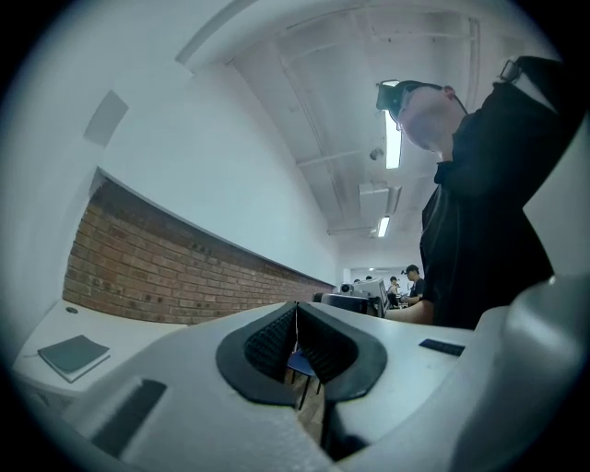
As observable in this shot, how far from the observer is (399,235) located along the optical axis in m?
3.941

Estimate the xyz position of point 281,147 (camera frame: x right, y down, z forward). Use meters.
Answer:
(-0.188, -1.222, 1.760)

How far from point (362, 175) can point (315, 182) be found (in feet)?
2.958

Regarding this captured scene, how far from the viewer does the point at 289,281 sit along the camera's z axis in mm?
2044

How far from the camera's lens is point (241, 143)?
1.106m

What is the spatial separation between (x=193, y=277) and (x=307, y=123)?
84.38 inches

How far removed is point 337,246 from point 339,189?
2.476 metres

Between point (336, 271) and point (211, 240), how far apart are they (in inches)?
165.03

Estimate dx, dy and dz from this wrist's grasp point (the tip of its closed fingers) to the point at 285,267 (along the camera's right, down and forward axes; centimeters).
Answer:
(-13.5, 38.3, 166.8)

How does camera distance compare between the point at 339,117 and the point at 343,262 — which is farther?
the point at 343,262

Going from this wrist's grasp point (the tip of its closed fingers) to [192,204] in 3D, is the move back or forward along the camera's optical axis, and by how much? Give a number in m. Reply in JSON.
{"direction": "forward", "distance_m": 0.628}

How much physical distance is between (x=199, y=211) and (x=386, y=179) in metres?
2.971

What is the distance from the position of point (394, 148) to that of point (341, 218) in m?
2.233

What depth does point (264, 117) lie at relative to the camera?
1.406 meters

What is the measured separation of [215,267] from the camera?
3.288ft

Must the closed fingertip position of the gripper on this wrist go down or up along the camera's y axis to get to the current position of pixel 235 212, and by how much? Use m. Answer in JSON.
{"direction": "up", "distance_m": 0.227}

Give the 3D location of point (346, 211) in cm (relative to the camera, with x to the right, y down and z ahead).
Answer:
(127.3, -56.8, 333.7)

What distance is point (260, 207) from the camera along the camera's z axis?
1.335 meters

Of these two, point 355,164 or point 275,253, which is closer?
point 275,253

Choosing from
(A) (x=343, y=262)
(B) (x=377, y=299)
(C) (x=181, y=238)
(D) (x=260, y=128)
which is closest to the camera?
(B) (x=377, y=299)

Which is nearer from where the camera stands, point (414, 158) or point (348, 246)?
point (414, 158)

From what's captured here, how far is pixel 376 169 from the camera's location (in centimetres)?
216.1

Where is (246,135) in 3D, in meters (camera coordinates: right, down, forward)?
(-0.473, -0.962, 1.157)

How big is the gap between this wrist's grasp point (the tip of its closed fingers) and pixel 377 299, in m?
0.186

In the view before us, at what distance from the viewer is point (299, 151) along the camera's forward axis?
2001 mm

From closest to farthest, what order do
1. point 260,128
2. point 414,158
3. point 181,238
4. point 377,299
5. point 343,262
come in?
point 377,299, point 181,238, point 260,128, point 414,158, point 343,262

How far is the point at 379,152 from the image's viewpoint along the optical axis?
61.56 inches
